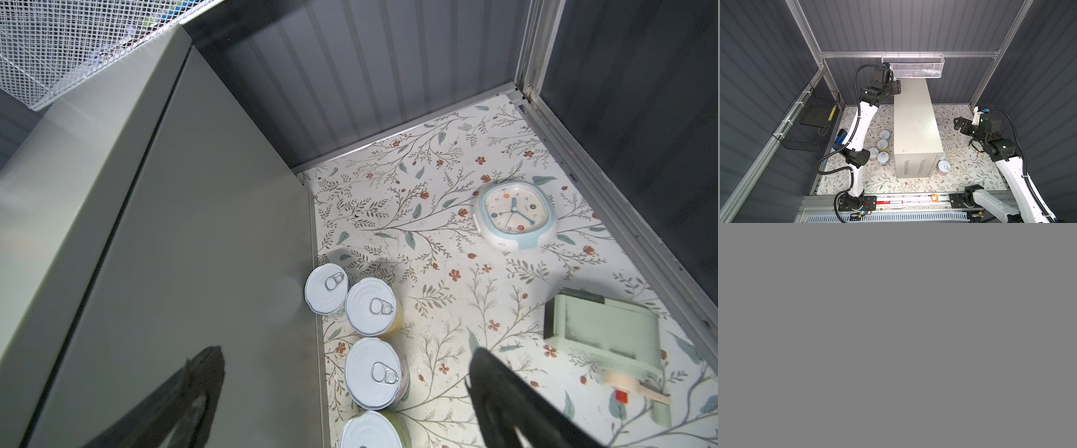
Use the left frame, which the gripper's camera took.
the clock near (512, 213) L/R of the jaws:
right
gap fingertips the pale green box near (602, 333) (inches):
12.6
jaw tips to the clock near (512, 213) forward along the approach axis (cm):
27.2
